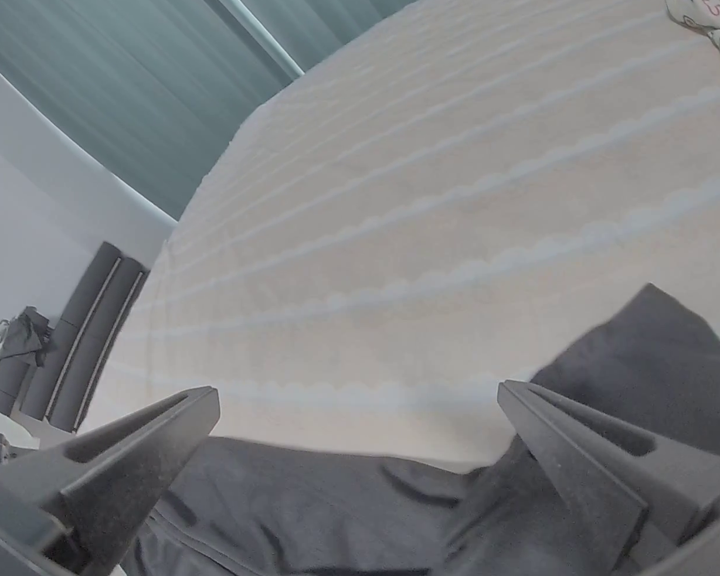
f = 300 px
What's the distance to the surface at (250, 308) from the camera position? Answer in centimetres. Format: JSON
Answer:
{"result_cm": 34}
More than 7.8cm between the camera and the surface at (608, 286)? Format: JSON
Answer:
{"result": true}
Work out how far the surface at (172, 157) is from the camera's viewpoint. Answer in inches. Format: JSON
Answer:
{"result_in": 64}
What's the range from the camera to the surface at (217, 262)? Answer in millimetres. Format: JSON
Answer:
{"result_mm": 462}
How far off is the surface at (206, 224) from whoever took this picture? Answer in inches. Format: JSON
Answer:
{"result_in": 25}
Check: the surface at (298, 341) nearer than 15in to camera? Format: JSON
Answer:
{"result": true}
